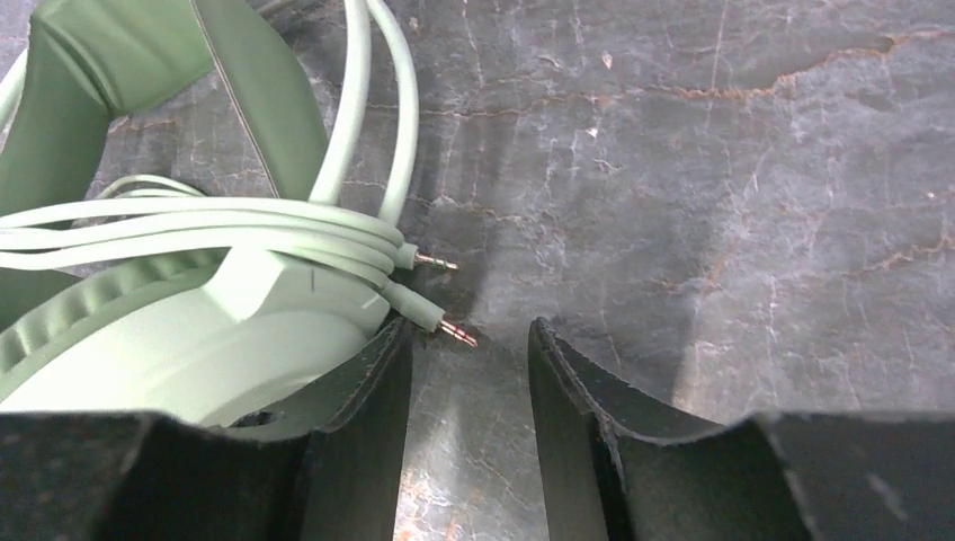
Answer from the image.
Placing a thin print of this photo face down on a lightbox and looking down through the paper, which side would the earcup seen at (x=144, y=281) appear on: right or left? right
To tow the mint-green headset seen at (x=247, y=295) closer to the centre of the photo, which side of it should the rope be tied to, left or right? right
